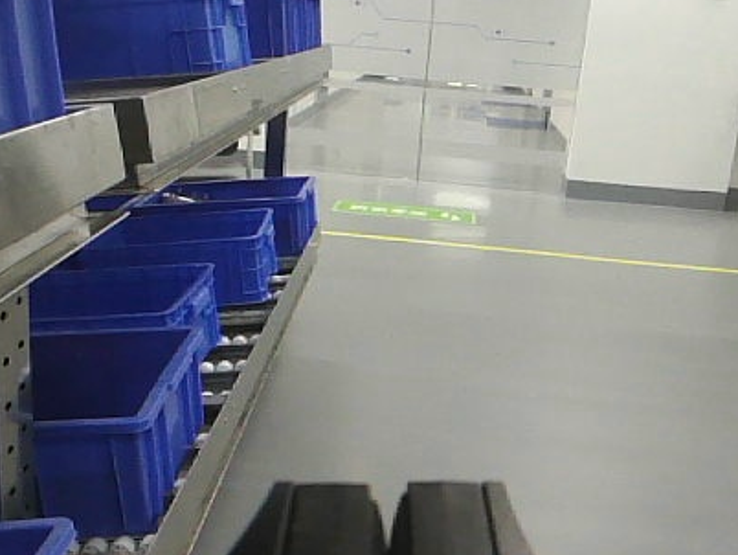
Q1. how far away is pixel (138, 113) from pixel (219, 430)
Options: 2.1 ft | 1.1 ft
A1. 2.1 ft

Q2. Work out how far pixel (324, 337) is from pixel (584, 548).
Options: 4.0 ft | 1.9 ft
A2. 4.0 ft

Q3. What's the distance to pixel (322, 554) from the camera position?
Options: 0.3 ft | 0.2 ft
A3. 0.3 ft

